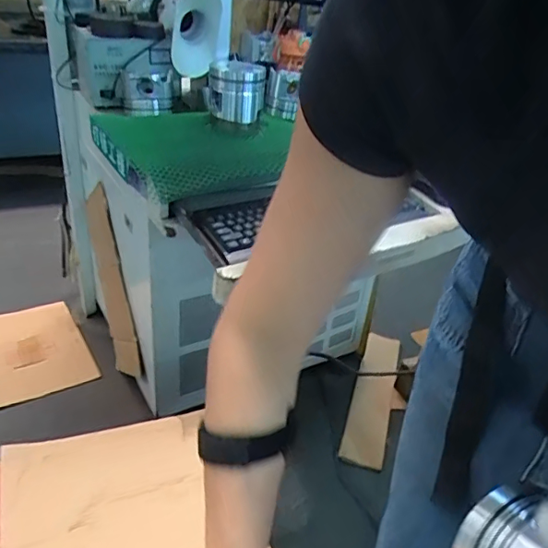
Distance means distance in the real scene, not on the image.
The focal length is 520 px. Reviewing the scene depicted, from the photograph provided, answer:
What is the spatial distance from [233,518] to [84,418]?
1332 mm

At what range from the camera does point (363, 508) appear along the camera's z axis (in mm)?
1296

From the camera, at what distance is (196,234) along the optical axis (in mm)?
913

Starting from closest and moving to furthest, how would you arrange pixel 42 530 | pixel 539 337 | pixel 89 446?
pixel 539 337, pixel 42 530, pixel 89 446

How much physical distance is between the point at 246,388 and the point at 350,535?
103.8cm

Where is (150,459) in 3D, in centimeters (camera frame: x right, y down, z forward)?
(-17.8, 26.9, 74.5)

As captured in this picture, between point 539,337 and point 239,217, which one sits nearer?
point 539,337

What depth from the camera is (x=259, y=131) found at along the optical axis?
1126 mm

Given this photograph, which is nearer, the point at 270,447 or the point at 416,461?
the point at 270,447

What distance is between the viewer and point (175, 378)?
4.315 feet

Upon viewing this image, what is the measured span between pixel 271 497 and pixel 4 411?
4.195 ft

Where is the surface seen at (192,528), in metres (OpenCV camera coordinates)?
(-0.104, 0.325, 0.658)

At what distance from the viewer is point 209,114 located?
112.7 cm

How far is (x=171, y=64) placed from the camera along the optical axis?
1.246m

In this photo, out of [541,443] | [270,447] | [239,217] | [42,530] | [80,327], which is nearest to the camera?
[270,447]

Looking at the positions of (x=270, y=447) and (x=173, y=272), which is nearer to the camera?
(x=270, y=447)

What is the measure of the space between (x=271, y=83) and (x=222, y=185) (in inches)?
16.66

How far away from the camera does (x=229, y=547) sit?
13.94 inches

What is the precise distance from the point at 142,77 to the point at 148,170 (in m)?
0.403

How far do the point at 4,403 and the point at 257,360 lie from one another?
1.293 metres

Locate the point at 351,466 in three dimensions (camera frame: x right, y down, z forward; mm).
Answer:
(205, 511, 1367)

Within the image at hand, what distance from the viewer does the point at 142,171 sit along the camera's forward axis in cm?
89.9

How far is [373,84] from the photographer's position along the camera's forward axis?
0.237 m
